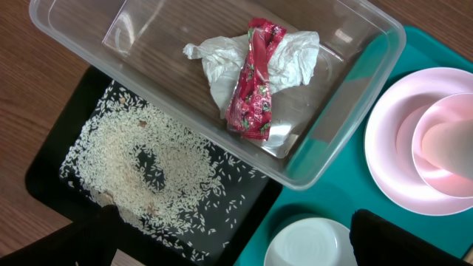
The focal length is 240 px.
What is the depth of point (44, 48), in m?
0.315
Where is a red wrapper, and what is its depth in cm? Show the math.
Position in the image: (248, 111)
Opposite edges: (245, 137), (264, 19)
Span in pixels = √((264 − 245)² + (137 − 19)²) = 120 px
Physical span ≈ 13.2 cm
Distance = focal length × physical span ÷ span in pixels = 240 × 13.2 ÷ 120 = 26.4 cm
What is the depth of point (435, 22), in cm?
31.6
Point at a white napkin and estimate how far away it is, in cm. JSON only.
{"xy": [222, 52], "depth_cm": 26.0}
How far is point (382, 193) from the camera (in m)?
0.324
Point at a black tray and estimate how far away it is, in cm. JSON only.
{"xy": [52, 191], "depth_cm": 31.3}
